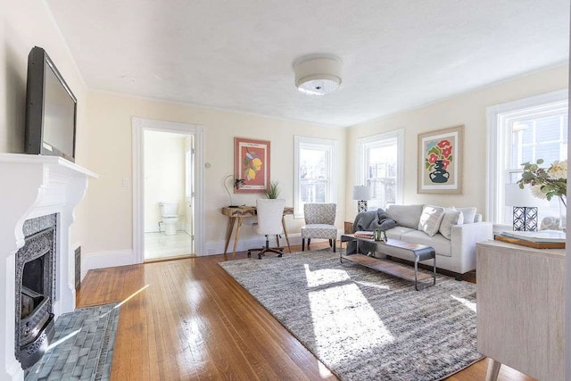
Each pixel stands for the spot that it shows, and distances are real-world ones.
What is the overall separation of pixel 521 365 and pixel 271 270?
104 inches

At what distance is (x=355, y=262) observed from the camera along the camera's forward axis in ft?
12.3

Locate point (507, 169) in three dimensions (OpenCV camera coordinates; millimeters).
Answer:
(2824, -273, 3508)

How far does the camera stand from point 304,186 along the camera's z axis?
5523 mm

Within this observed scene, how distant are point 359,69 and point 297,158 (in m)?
2.43

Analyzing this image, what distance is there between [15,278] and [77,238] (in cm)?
188

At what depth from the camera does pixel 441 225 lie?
3.52 metres

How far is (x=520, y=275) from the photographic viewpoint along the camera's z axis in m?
1.23

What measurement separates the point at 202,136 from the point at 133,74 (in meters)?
1.38

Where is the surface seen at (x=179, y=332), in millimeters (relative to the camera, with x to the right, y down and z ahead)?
(-785, 1053, 2045)

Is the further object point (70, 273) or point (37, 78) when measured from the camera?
point (70, 273)

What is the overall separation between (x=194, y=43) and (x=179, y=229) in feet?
17.1

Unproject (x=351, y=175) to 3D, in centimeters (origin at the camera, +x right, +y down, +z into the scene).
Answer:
(139, -32, 586)

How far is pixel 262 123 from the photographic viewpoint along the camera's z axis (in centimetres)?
496

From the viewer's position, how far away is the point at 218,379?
5.06ft

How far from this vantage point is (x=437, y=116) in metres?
4.20

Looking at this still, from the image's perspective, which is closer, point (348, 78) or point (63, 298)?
point (63, 298)

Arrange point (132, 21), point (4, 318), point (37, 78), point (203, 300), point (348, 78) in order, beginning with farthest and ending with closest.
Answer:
point (348, 78) → point (203, 300) → point (132, 21) → point (37, 78) → point (4, 318)

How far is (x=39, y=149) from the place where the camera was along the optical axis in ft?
5.00

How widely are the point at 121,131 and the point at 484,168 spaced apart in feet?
16.3

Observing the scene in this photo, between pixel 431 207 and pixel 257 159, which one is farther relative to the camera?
pixel 257 159

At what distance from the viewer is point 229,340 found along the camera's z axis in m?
1.94

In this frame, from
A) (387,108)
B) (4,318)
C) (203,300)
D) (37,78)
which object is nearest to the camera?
(4,318)
